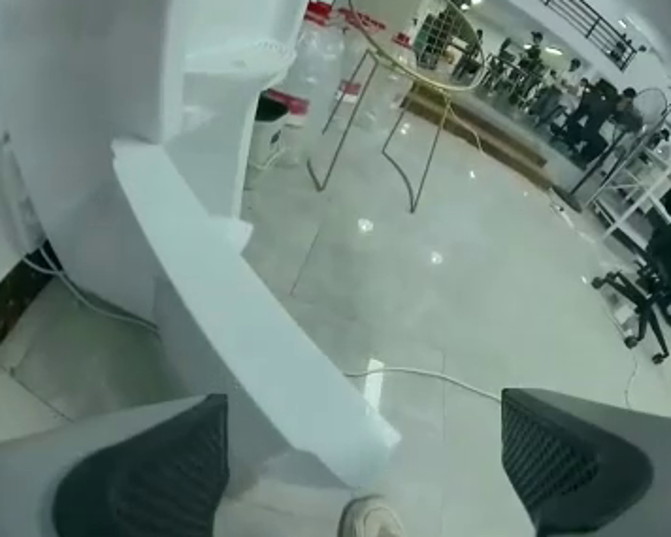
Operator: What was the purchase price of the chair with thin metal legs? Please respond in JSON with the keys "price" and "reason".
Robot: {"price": null, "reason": "The price cannot be determined from the photo."}
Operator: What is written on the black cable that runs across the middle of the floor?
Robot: That cable is white, not black, and no writing is visible on it.
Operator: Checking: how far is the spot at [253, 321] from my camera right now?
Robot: 6.6in.
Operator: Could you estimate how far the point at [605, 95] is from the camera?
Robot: 90.1in.
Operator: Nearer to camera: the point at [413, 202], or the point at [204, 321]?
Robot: The point at [204, 321].
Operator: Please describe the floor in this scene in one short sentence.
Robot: The floor is covered with glossy, light-coloured tiles.
